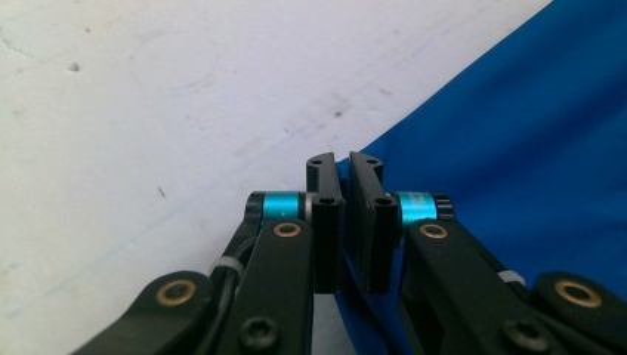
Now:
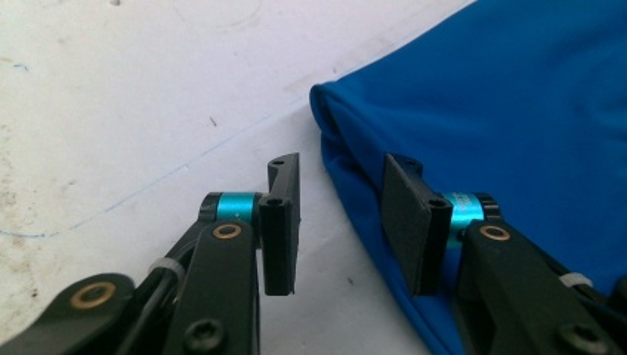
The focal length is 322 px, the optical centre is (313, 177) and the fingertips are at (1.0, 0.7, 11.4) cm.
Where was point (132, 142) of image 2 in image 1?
[79, 218]
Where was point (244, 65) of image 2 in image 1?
[196, 130]
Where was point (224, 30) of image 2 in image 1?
[178, 92]
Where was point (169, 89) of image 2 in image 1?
[119, 159]
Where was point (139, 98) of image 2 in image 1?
[89, 170]
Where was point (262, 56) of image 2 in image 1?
[214, 119]
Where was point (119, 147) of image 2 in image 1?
[65, 224]
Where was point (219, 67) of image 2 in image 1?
[171, 132]
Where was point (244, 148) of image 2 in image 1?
[191, 220]
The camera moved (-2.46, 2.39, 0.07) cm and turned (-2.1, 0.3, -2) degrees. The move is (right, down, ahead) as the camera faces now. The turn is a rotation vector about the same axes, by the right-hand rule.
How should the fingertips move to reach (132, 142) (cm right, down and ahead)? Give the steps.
Match in image 1: (79, 218)
Lens distortion: small
Without the rotation = (79, 218) rotated by (2.1, -0.3, 2) degrees = (76, 198)
Parallax in x = 76 - 132 = -56 px
Pixels from centre = 76 - 313 = -237 px
Depth = (focal length × move right - pixels from centre × move ahead) / parallax = (322 × (-2.46) - (-237) × 0.07) / (-56) = (-792.12 - (-16.59)) / (-56) = -775.53 / (-56) = 13.8 cm
Right of the camera = (x - centre x) × depth / focal length = (132 - 313) × 13.8 / 322 = -7.8 cm
Down from the camera = (y - centre y) × depth / focal length = (142 - 177) × 13.8 / 322 = -1.5 cm
From the fingertips = (right, down, depth) - fingertips = (-7.8, -1.5, 13.8) - (1.0, 0.7, 11.4) = (-8.8, -2.2, 2.4) cm
Between the fingers? no
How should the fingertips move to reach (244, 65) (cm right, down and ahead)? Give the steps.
Match in image 1: (196, 130)
Lens distortion: small
Without the rotation = (196, 130) rotated by (2.1, -0.3, 2) degrees = (195, 114)
Parallax in x = 195 - 244 = -49 px
Pixels from centre = 195 - 313 = -118 px
Depth = (focal length × move right - pixels from centre × move ahead) / parallax = (322 × (-2.46) - (-118) × 0.07) / (-49) = (-792.12 - (-8.26)) / (-49) = -783.86 / (-49) = 16.0 cm
Right of the camera = (x - centre x) × depth / focal length = (244 - 313) × 16.0 / 322 = -3.4 cm
Down from the camera = (y - centre y) × depth / focal length = (65 - 177) × 16.0 / 322 = -5.6 cm
From the fingertips = (right, down, depth) - fingertips = (-3.4, -5.6, 16.0) - (1.0, 0.7, 11.4) = (-4.4, -6.3, 4.6) cm
Between the fingers? no
